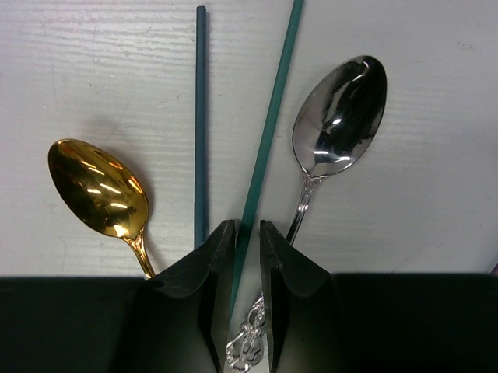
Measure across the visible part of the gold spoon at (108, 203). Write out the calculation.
Actual size ≈ 3.0 cm
Edges: (89, 226), (133, 175)
Apparent size = √((133 − 89)² + (226 − 175)²) = 67 px
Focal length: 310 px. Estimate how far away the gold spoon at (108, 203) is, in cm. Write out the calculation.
Depth = focal length × actual size ÷ apparent size = 310 × 3.0 ÷ 67 = 13.9 cm
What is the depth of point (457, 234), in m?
0.150
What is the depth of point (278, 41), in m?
0.132
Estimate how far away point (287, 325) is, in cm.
5.0
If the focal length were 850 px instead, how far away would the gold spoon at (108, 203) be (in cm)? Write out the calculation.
Depth = focal length × actual size ÷ apparent size = 850 × 3.0 ÷ 67 = 38.1 cm
